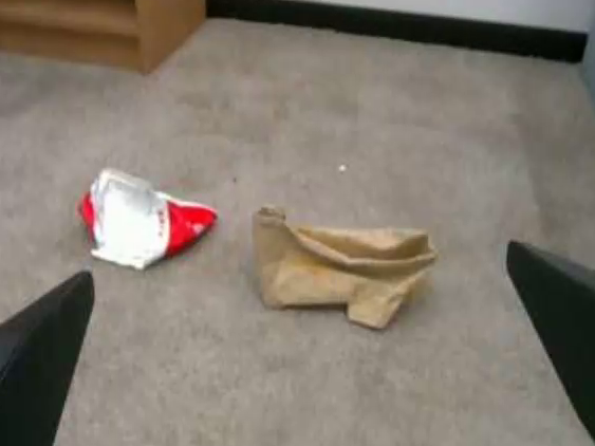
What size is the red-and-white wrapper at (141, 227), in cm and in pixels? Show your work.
Real size ≈ 13.5 cm
Edge pixels: (82, 203), (189, 247)
Size in pixels = √((189 - 82)² + (247 - 203)²) = 116 px
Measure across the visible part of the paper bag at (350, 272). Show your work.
Real size ≈ 17.0 cm
Edge pixels: (253, 258), (422, 283)
Size in pixels = √((422 - 253)² + (283 - 258)²) = 171 px
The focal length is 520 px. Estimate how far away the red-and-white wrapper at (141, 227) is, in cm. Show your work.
Depth = focal length × real size / size in pixels = 520 × 13.5 / 116 = 60.5 cm
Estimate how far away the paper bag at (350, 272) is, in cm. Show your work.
Depth = focal length × real size / size in pixels = 520 × 17.0 / 171 = 51.7 cm
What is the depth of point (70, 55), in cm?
103.4
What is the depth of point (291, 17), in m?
1.201
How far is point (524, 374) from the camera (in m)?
0.479
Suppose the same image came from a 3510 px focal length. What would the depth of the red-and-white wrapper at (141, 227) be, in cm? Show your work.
Depth = focal length × real size / size in pixels = 3510 × 13.5 / 116 = 408.5 cm
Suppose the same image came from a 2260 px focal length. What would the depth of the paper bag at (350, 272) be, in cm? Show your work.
Depth = focal length × real size / size in pixels = 2260 × 17.0 / 171 = 224.7 cm
